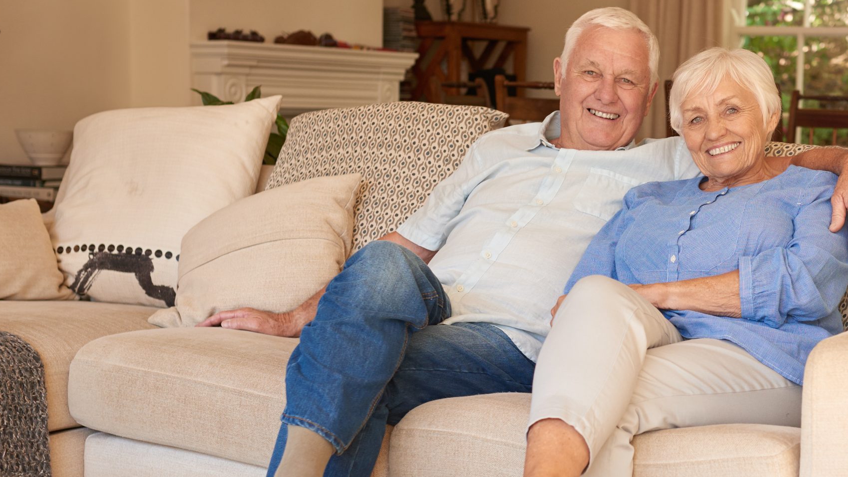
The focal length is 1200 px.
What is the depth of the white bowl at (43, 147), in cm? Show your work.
Endpoints: (16, 136), (72, 138)
True size: about 17.8 cm
Size in pixels = sqrt((72 - 16)^2 + (138 - 136)^2) = 56 px
Depth = focal length * true size / size in pixels = 1200 * 17.8 / 56 = 381.4 cm
